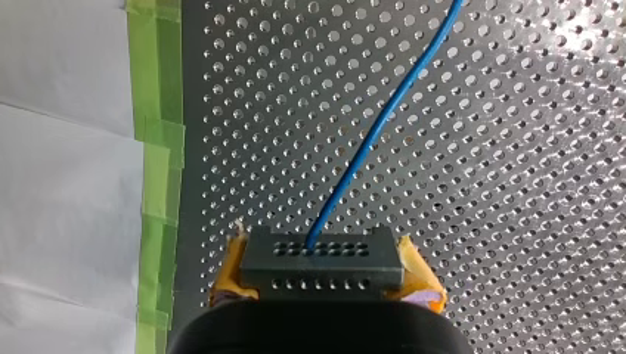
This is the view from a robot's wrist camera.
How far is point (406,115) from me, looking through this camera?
39.5 cm
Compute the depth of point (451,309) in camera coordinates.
46.9 cm
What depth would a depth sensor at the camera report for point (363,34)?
37.3 cm
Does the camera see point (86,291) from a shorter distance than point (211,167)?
No
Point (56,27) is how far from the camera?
41.1 cm
